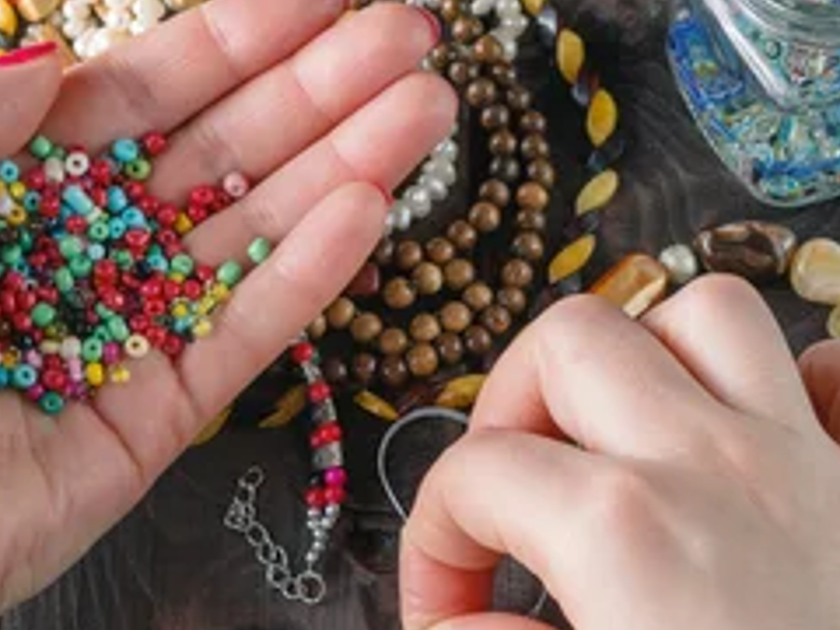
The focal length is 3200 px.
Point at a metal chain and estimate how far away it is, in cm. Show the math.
Location: (271, 551)
Endpoints: (236, 484), (309, 603)
Span in pixels = √((309 − 236)² + (603 − 484)²) = 140 px
True span ≈ 3.7 cm
Depth = focal length × true span ÷ span in pixels = 3200 × 3.7 ÷ 140 = 84.6 cm
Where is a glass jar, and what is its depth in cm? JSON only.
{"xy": [820, 12], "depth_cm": 80.7}
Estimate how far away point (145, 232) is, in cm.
82.0
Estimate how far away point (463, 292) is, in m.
0.853
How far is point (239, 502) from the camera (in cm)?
84.0
